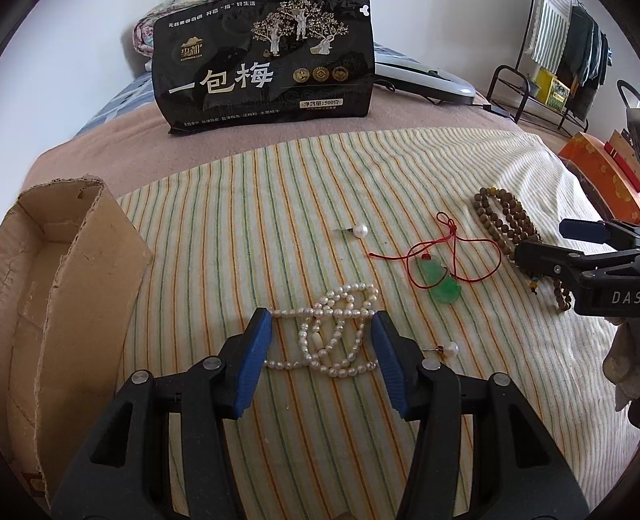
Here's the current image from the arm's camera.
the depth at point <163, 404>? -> 6.2 cm
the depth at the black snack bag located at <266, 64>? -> 19.1 cm
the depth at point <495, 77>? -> 108.1 cm
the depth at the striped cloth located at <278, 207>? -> 16.0 cm
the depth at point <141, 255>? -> 12.5 cm
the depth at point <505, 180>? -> 19.2 cm
